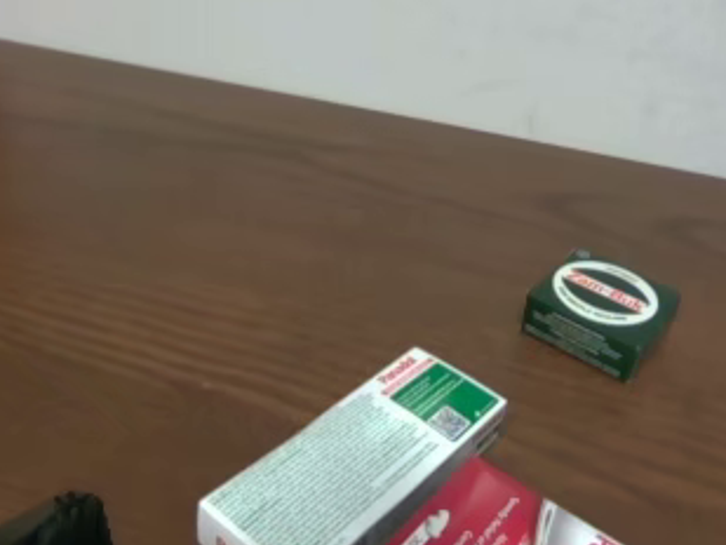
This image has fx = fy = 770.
Q1. Camera-to-dark green box range?
A1. Estimated at 38.3cm.

Q2. width of the dark green box?
A2. Just about 6.4cm.

